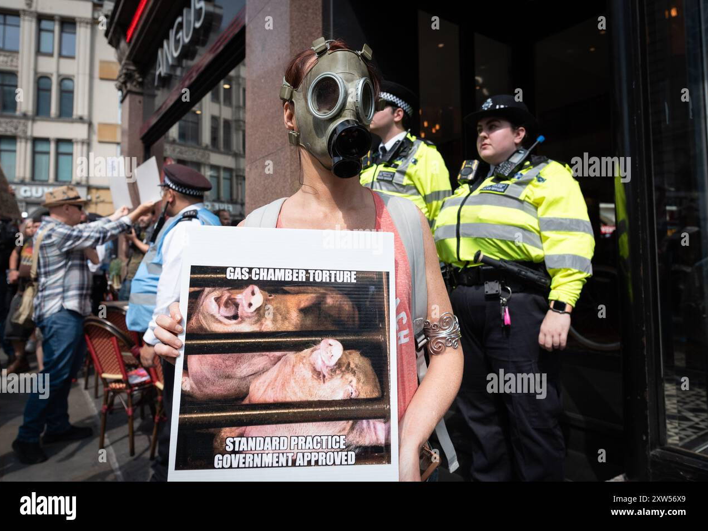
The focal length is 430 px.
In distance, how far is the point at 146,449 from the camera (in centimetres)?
426

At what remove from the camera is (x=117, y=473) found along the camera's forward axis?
3.74 m

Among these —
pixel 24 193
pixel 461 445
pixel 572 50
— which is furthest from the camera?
pixel 24 193

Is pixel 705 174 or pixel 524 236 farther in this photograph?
pixel 705 174

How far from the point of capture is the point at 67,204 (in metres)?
4.34

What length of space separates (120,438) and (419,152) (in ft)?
13.9

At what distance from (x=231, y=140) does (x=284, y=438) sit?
740 centimetres

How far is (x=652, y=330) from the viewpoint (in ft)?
8.85

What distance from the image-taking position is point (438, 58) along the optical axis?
5.75 m

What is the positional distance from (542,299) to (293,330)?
207cm

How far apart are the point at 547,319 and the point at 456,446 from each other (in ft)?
5.61

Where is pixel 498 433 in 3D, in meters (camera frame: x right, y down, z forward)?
(0.92, 1.07, 2.73)

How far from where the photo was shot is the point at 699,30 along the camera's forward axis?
9.76ft

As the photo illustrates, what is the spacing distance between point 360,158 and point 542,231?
67.2 inches

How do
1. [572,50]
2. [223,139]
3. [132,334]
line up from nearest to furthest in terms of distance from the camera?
[132,334] < [572,50] < [223,139]

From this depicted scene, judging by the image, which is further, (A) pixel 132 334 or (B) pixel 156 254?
(A) pixel 132 334

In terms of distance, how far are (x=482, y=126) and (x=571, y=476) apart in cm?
260

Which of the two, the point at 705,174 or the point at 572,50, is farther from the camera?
the point at 572,50

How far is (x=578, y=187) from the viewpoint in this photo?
2.55m

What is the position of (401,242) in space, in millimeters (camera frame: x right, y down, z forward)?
(138, -67, 1229)

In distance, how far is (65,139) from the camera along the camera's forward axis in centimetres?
2950

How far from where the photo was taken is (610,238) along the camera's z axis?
874 cm

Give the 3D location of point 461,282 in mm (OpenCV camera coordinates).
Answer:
(700, 108, 2789)
